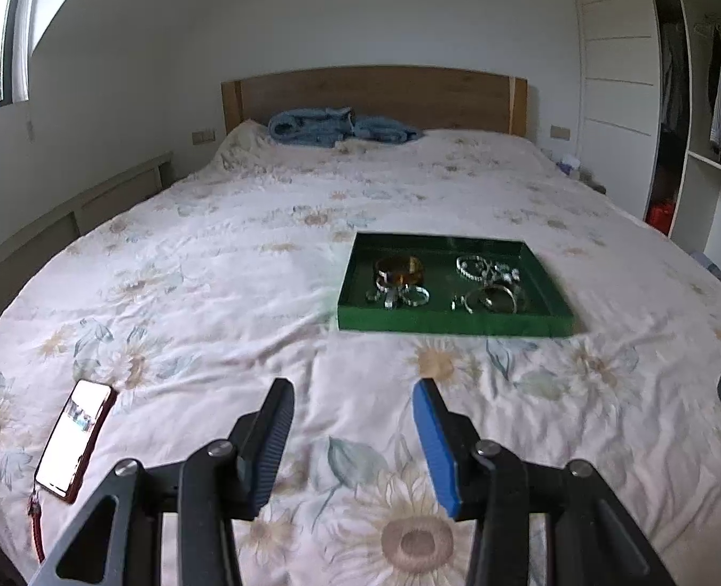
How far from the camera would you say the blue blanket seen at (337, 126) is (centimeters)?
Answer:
about 145.5cm
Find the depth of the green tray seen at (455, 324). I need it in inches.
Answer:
about 14.5in
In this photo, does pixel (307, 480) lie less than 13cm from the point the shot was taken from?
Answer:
no
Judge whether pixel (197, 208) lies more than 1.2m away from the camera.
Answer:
no
